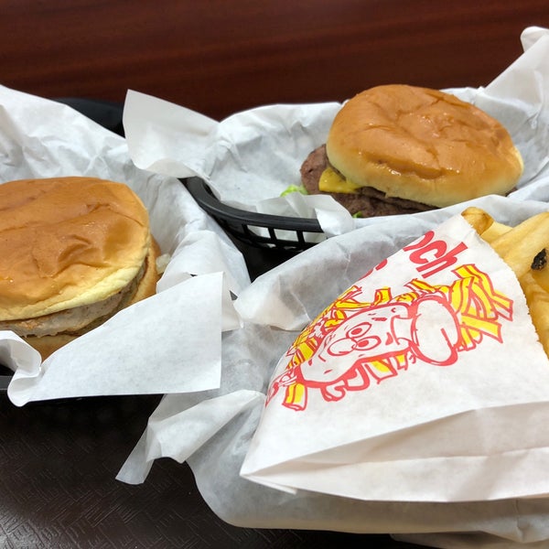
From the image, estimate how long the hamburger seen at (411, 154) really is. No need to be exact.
Approximately 114 mm
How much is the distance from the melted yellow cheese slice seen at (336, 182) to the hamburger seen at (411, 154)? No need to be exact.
Approximately 46 mm
